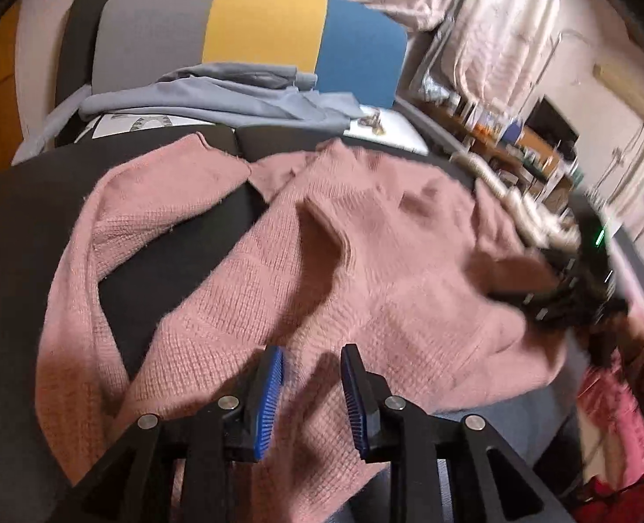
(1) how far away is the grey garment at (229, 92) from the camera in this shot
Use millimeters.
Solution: 562 millimeters
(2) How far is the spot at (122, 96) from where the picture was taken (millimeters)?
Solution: 460 millimeters
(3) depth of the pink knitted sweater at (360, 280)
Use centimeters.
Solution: 15.0 centimeters
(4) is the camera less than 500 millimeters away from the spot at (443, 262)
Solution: yes
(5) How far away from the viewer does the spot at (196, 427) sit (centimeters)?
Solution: 5.8 centimeters
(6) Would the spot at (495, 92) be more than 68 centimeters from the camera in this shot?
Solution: yes
